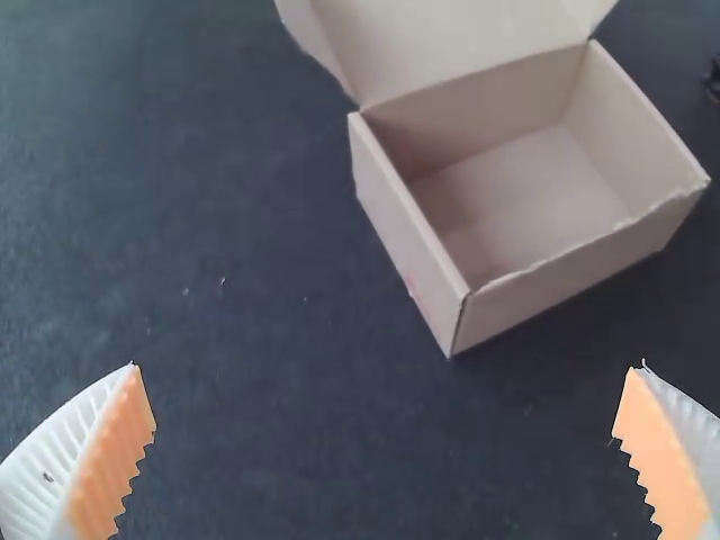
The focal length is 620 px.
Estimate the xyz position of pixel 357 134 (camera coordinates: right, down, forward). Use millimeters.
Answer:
(-17, -80, 333)

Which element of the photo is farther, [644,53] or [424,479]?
[644,53]

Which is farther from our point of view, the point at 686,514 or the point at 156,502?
the point at 156,502

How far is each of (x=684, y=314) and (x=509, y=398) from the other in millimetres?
139

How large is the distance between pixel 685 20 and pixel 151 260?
541 mm

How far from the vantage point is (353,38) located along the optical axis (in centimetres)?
31.4

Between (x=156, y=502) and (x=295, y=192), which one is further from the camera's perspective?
(x=295, y=192)

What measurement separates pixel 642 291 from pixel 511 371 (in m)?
0.11

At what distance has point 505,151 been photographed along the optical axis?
1.397 feet

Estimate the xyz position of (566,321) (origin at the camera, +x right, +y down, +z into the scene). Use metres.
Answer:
(0.111, 0.025, 0.373)

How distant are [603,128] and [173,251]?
0.994 ft

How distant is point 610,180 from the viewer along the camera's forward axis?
1.347ft

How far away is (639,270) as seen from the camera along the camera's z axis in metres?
0.39

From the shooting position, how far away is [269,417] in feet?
1.14

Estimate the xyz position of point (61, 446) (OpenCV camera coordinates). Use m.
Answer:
(-0.060, 0.030, 0.096)

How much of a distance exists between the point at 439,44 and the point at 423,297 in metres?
0.15

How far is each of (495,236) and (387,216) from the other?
0.268 feet

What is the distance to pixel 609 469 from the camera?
13.06 inches

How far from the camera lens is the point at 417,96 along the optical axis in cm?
34.1

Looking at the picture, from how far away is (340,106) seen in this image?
0.45 m

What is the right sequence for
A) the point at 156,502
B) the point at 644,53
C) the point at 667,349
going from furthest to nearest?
the point at 644,53
the point at 667,349
the point at 156,502

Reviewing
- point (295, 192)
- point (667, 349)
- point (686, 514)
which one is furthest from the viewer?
point (295, 192)

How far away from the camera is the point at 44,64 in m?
0.49
